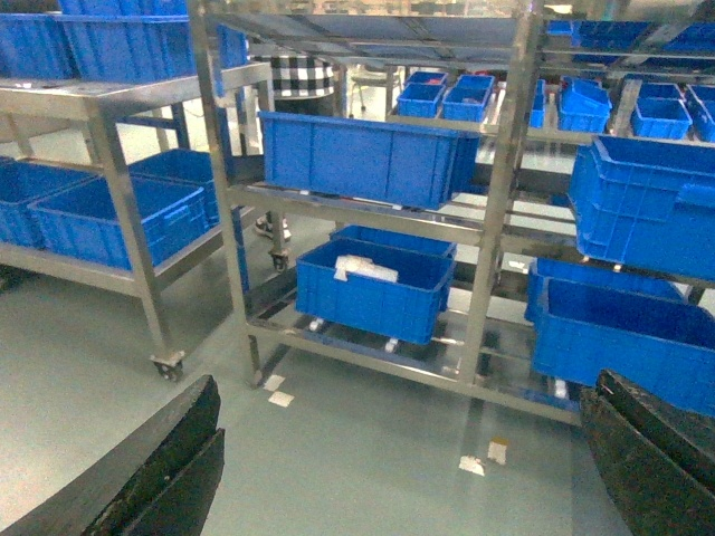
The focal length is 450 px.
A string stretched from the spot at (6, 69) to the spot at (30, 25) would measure 0.20m.
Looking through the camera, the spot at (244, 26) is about 1.04m away.
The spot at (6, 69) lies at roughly 1.40m from the camera.
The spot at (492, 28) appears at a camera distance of 0.84m.
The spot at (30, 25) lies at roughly 1.30m from the camera.
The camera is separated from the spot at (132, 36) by 1.24m.
